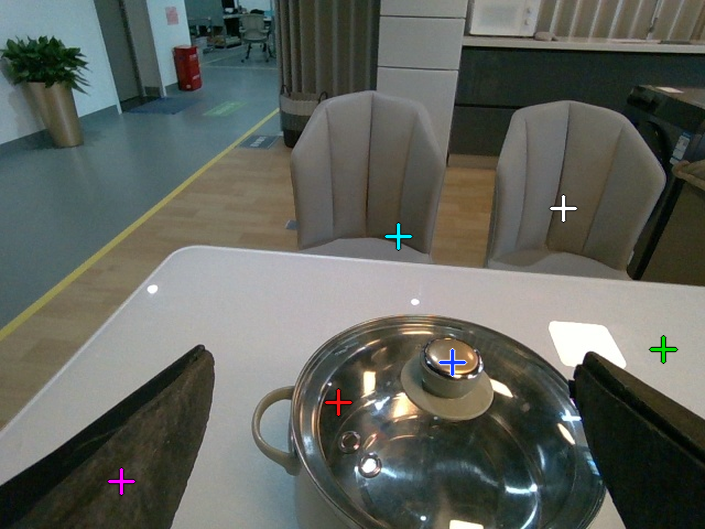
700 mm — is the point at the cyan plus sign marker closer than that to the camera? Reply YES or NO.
NO
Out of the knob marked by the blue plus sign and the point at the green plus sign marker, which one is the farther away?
the point at the green plus sign marker
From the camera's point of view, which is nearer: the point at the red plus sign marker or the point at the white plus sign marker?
the point at the red plus sign marker
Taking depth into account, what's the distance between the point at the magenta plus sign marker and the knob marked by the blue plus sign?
279 mm
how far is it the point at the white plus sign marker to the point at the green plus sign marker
857 mm
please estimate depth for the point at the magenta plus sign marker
67 mm
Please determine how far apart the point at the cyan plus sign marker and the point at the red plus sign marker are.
1168 mm
